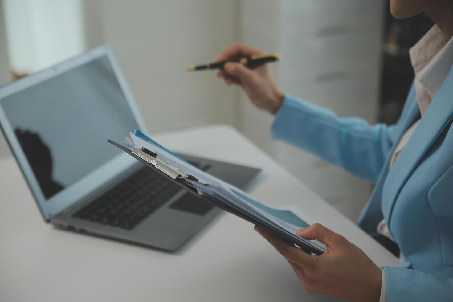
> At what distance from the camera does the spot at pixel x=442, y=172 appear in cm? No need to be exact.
93 cm
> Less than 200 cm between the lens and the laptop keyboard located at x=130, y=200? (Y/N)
Y
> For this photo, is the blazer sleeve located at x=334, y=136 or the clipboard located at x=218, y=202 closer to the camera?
the clipboard
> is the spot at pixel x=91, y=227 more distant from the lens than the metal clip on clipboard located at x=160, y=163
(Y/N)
Y
